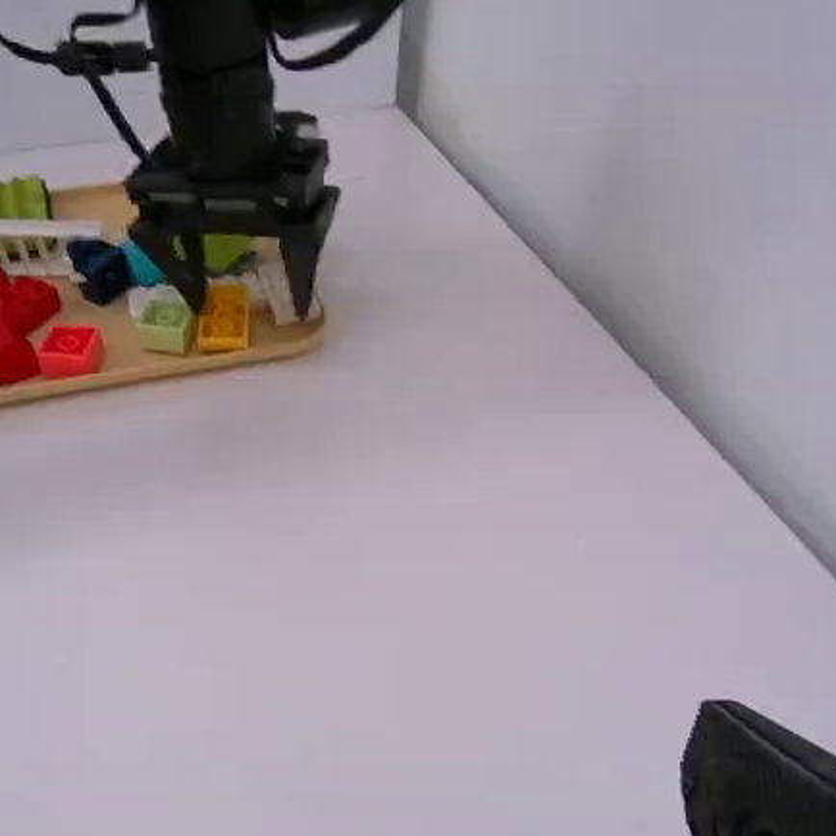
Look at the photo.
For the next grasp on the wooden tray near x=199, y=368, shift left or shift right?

Left.

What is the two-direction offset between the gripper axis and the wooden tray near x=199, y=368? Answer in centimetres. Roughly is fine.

Left 9cm; down 8cm.

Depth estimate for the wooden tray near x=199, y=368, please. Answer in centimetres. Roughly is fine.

Roughly 50cm.

